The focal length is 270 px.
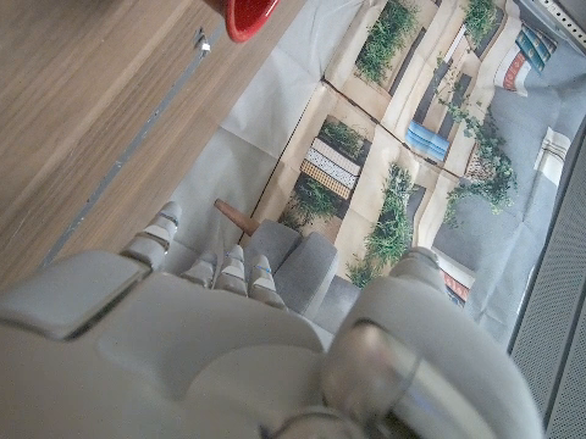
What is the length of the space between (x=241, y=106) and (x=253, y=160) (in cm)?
11.1

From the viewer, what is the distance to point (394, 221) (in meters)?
0.648

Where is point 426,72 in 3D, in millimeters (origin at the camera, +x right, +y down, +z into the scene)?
(367, -374, 780)

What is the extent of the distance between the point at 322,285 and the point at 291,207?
16.4cm

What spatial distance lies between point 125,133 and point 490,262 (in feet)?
2.784

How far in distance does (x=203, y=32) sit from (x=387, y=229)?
50.9 centimetres

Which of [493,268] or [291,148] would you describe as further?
[493,268]

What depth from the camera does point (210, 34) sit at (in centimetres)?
30.3

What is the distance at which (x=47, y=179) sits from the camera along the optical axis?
0.190m

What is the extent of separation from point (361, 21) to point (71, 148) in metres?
0.751

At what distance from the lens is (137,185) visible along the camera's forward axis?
349 millimetres

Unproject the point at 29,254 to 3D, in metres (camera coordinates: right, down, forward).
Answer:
(-0.224, 0.027, 0.219)

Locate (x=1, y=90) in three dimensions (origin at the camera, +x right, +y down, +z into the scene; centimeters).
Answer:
(-14.4, -5.9, 12.9)

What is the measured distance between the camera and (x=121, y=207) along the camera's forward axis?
0.341 metres

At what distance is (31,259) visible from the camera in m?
0.225

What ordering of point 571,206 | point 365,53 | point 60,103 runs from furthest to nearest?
point 571,206, point 365,53, point 60,103

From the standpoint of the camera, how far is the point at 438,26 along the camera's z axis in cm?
79.5

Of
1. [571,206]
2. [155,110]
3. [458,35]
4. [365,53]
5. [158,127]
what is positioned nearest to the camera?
[155,110]

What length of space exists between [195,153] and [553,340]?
1.608m

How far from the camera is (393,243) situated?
0.632 meters

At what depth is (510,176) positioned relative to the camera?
77.2 centimetres

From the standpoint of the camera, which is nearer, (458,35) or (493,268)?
(493,268)

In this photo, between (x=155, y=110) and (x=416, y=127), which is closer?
(x=155, y=110)
